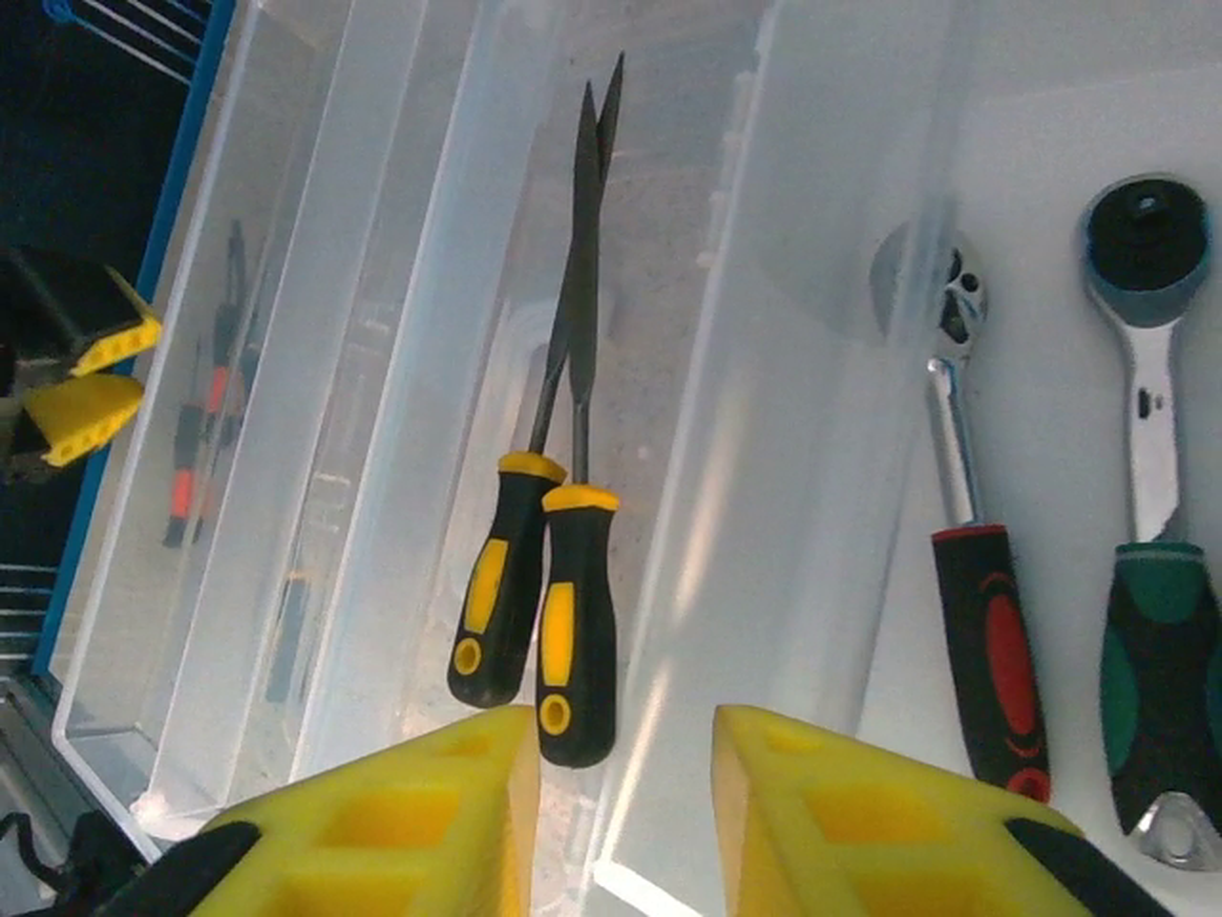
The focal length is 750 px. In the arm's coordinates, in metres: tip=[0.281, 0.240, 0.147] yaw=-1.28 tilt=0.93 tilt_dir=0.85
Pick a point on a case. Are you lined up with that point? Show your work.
Case: pixel (344, 383)
Spot straight below the gripper: (920, 709)
Error right in the image ≈ -0.105 m
Error up in the image ≈ 0.082 m
Image right, in the arm's axes = (cos(yaw), sin(yaw)) = (cos(-1.28), sin(-1.28)) = (0.287, -0.958)
Image up, in the arm's axes = (-sin(yaw), cos(yaw)) = (0.958, 0.287)
Move = error right × image right + error up × image up = -0.105 × (0.287, -0.958) + 0.082 × (0.958, 0.287) = (0.048, 0.124) m
Goal = tip + move = (0.281, 0.240) + (0.048, 0.124) = (0.329, 0.364) m
Length of the move = √(0.048² + 0.124²) = 0.133 m
Lined up (within 0.02 m)? 0.133 ≥ 0.02, so no
